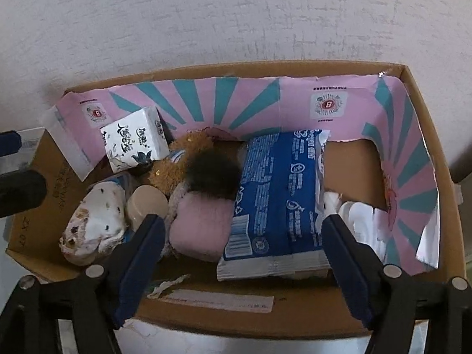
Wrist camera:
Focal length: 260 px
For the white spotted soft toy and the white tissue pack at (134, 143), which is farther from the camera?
The white tissue pack
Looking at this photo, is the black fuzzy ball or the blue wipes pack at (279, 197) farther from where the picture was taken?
The black fuzzy ball
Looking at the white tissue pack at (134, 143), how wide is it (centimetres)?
4 cm
